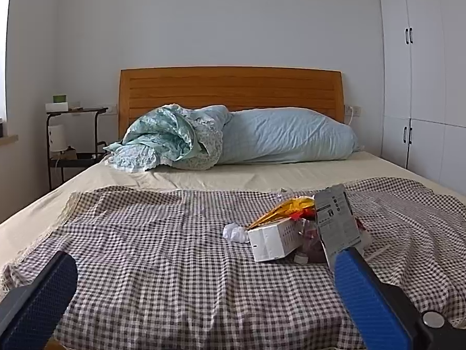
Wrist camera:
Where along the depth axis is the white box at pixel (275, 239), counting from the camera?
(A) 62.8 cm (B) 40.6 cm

A

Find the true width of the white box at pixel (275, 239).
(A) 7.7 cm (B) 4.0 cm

A

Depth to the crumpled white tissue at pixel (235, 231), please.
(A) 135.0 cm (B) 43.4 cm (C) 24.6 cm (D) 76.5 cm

D

